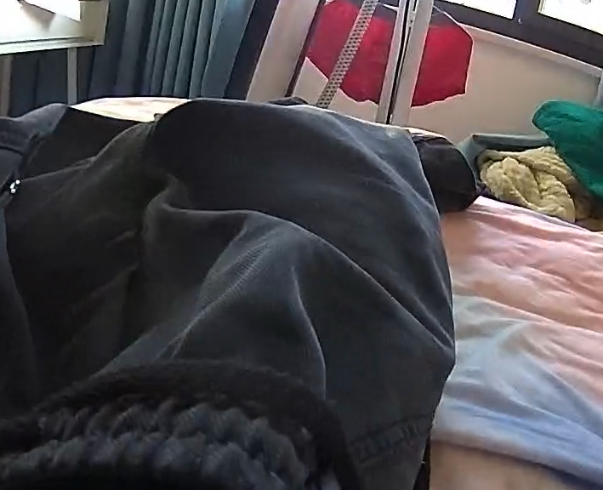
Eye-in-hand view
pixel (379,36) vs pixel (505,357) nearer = pixel (505,357)
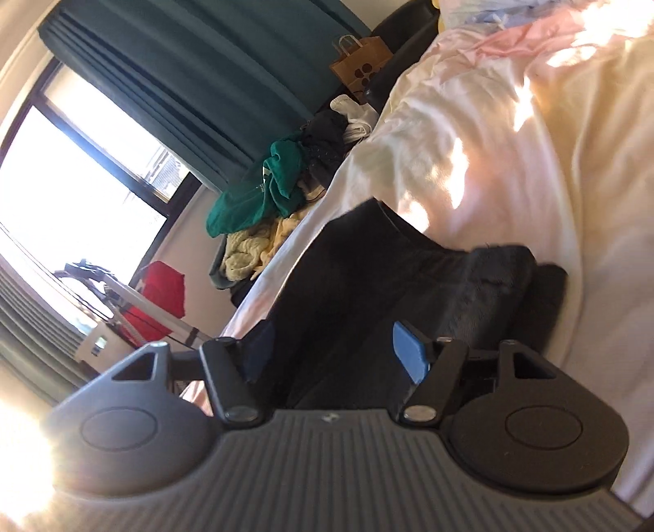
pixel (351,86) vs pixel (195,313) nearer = pixel (351,86)
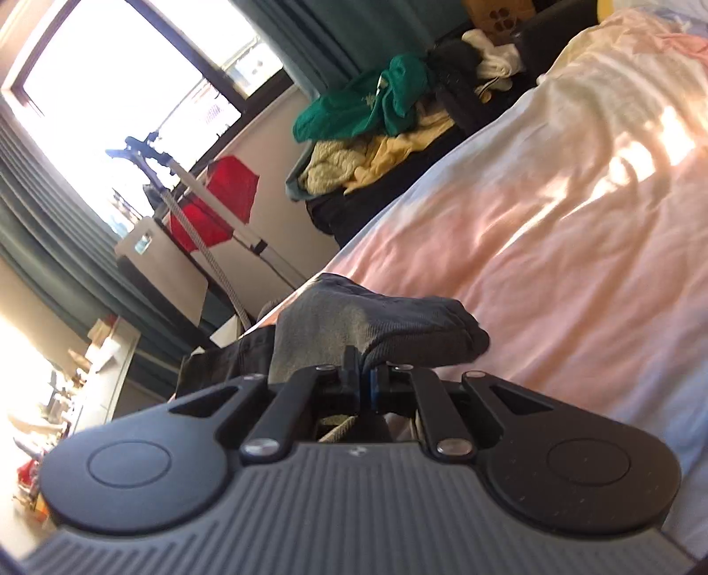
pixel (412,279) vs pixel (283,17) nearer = pixel (412,279)
